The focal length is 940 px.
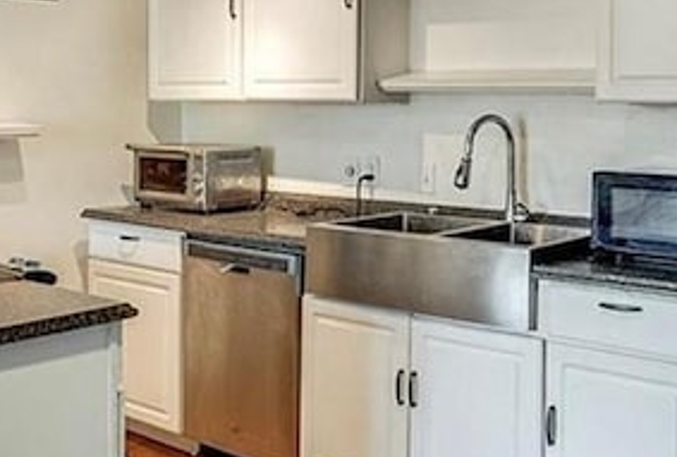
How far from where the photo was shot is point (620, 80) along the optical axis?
284 centimetres

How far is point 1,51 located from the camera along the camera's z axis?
11.9ft

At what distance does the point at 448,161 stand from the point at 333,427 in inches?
42.2

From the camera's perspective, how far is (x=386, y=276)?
9.78ft

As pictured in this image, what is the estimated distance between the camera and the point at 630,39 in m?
2.80

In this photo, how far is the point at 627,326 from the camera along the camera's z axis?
258 centimetres

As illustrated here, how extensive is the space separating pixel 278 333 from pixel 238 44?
1.21 metres

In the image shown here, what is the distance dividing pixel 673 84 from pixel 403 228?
1147 mm

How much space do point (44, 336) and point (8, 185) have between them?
2012 millimetres

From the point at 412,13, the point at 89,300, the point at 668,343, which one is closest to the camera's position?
the point at 89,300

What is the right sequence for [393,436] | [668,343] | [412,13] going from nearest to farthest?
[668,343] < [393,436] < [412,13]

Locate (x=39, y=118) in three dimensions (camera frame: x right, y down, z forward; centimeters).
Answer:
(-124, -45, 381)

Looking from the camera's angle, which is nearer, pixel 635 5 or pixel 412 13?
pixel 635 5

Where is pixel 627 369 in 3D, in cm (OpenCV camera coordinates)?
(76, 36, 259)

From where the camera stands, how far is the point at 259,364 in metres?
3.34

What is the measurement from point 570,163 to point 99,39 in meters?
2.06

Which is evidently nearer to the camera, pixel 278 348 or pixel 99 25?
pixel 278 348

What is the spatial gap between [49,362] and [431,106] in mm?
2065

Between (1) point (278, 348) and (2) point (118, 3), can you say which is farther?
(2) point (118, 3)

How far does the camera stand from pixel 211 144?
4.18m

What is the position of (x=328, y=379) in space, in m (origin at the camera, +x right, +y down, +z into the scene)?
(-0.04, 0.49, 3.17)

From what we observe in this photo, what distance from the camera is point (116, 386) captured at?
2.05 meters

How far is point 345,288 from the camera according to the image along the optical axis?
121 inches
